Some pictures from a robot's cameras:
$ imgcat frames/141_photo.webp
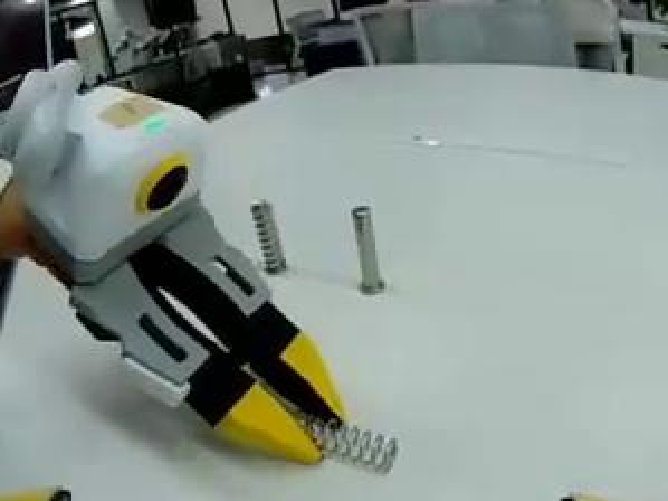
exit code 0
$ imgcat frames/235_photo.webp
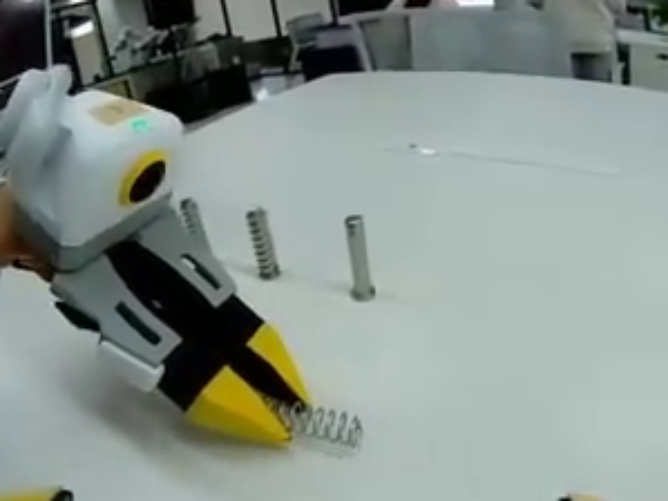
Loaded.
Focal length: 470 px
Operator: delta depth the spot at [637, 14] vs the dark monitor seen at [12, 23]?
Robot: It's 321.1 cm deeper.
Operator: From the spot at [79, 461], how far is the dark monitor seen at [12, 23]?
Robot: 70.1 cm
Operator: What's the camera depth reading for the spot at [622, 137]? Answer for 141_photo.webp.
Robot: About 51.6 cm.
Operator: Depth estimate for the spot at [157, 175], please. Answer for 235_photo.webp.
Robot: About 19.6 cm.
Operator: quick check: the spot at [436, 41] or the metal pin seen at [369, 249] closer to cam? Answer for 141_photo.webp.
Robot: The nearer one is the metal pin seen at [369, 249].
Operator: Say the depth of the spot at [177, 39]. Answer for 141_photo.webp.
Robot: I'd estimate 496.3 cm.
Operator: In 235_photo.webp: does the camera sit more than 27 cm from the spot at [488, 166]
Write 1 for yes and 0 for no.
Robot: 1
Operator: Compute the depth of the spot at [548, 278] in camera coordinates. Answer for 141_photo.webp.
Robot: The camera is 29.6 cm from the spot at [548, 278].
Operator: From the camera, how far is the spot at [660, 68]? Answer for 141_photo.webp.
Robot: 214.2 cm or so.
